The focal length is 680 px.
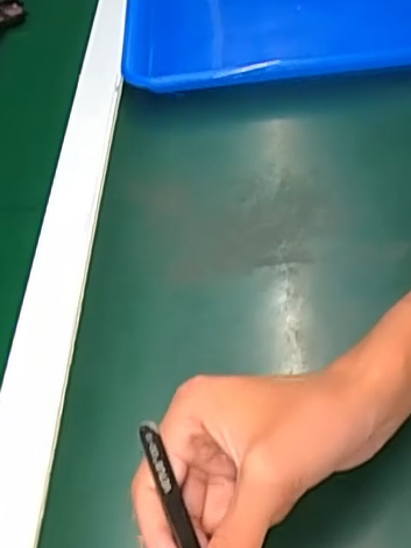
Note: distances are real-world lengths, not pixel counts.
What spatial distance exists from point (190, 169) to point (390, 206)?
162 mm

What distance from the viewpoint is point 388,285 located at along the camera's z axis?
1.439 ft

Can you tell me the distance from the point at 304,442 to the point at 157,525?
0.248ft

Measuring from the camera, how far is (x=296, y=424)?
0.316m

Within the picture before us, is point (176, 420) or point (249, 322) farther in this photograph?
point (249, 322)

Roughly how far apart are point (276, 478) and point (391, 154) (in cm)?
30.2

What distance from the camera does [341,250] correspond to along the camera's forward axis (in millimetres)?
466

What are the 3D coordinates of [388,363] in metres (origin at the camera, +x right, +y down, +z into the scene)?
(0.090, 0.044, 0.332)

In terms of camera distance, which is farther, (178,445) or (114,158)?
(114,158)

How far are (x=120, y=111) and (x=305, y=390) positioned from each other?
13.86 inches

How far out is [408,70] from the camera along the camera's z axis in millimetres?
578

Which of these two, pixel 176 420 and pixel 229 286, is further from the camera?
pixel 229 286

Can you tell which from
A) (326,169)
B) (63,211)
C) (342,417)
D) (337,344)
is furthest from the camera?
(63,211)

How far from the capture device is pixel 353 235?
1.551ft

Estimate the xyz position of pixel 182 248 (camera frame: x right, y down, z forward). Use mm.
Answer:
(-16, -19, 491)

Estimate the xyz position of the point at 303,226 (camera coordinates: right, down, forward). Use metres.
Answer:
(0.071, -0.035, 0.488)

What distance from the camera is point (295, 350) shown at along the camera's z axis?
43.0cm

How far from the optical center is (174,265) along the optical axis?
0.480 metres

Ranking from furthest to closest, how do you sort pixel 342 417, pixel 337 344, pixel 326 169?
1. pixel 326 169
2. pixel 337 344
3. pixel 342 417

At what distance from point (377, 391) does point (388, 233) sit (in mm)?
171

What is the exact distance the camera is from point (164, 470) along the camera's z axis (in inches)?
12.91

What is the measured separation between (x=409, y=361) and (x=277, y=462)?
3.35 inches

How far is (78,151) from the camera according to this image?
3.286 feet
